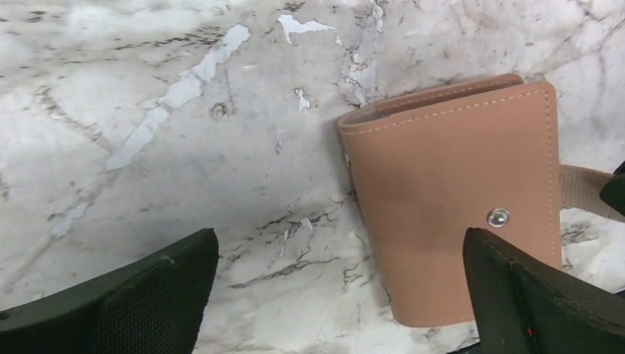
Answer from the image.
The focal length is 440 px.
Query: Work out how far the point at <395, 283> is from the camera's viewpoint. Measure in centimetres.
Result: That's 18.8cm.
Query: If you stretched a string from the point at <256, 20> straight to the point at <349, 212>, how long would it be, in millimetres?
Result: They're about 85mm apart.
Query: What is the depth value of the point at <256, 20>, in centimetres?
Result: It's 14.7cm away.
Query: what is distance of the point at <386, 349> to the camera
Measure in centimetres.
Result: 22.4cm, roughly.
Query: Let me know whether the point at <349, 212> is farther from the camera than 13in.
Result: No
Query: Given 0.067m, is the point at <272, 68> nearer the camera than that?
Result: No
